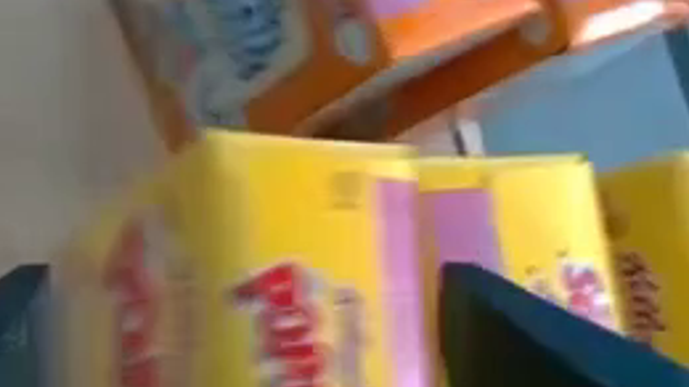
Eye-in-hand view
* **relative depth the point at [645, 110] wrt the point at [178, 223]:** 1.59 m
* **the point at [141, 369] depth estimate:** 0.17 m
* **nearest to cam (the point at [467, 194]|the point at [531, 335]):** the point at [531, 335]
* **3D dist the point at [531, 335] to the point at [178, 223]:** 0.08 m
